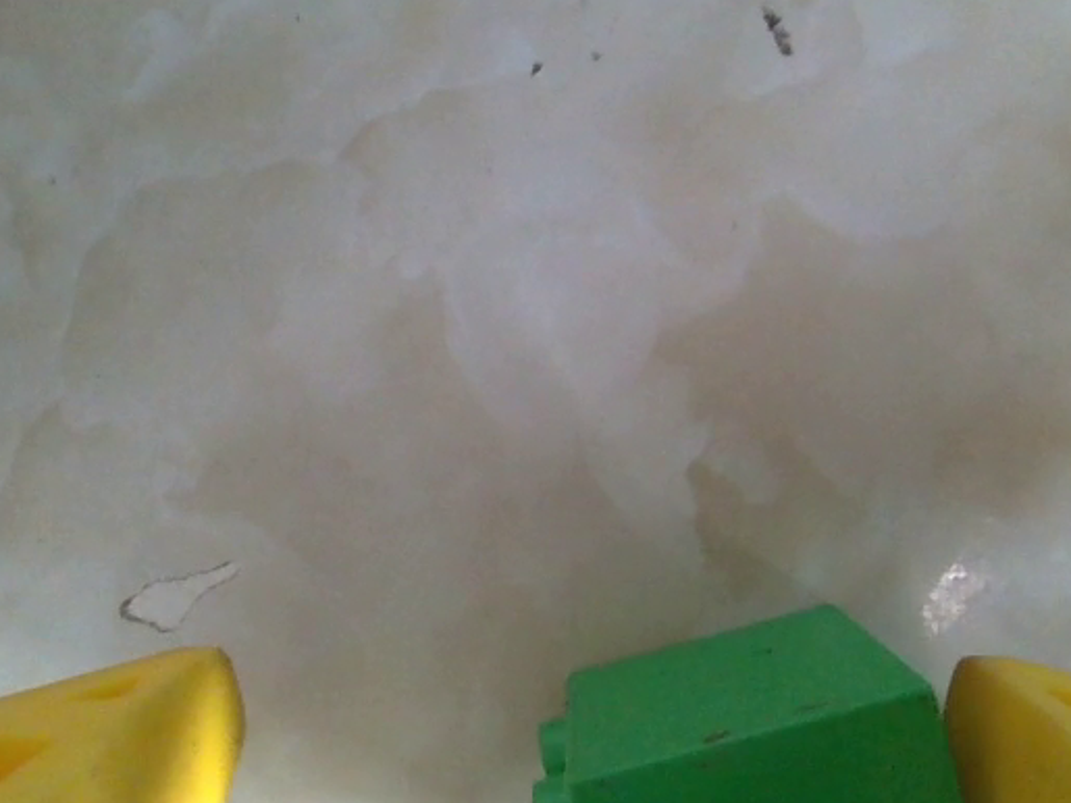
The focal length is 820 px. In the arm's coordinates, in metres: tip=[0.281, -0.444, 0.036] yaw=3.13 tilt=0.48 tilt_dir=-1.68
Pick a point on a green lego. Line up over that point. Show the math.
Green lego: at (772, 754)
Where the gripper would land: (592, 694)
Error right in the image ≈ 0.017 m
Error up in the image ≈ -0.001 m
Image right, in the arm's axes = (cos(yaw), sin(yaw)) = (cos(3.13), sin(3.13)) = (-1.000, 0.012)
Image up, in the arm's axes = (-sin(yaw), cos(yaw)) = (-0.012, -1.000)
Move = error right * image right + error up * image up = 0.017 * (-1.000, 0.012) + (-0.001) * (-0.012, -1.000) = (-0.017, 0.001) m
New position = tip + move = (0.281, -0.444) + (-0.017, 0.001) = (0.264, -0.443) m
Length of the move = sqrt((-0.017)^2 + 0.001^2) = 0.017 m
Already lined up (within 0.02 m)? 0.017 < 0.02, so yes
